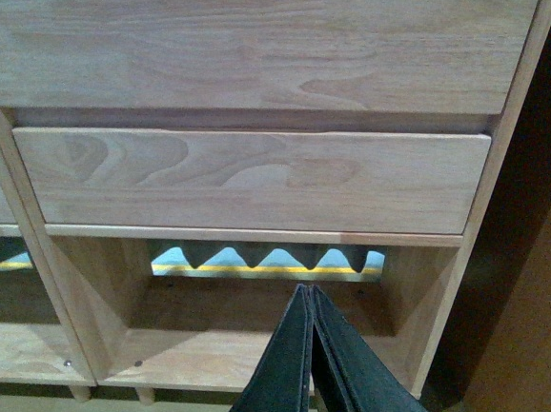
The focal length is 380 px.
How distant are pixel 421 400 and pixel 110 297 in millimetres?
657

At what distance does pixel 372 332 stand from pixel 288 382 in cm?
78.4

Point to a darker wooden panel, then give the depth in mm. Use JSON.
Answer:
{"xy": [540, 295], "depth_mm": 546}

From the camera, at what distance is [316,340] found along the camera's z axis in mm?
81

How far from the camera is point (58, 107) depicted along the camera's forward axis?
42.5cm

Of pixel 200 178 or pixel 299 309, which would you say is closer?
pixel 299 309

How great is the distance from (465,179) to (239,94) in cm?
27.5

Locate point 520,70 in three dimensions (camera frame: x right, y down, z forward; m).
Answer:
(0.242, -0.133, 0.374)

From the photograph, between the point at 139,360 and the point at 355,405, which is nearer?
the point at 355,405

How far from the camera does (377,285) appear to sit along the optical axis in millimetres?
903

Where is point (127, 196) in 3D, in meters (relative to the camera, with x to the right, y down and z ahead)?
(-0.187, -0.012, 0.478)

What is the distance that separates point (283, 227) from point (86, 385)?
0.53 metres

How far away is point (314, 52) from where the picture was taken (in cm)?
37.4

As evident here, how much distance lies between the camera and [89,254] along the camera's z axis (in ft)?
2.06

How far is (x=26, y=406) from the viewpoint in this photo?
0.76 m

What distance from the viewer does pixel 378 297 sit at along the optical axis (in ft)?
2.86

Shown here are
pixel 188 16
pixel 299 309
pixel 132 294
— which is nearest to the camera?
pixel 299 309

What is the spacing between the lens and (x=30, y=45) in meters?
0.38
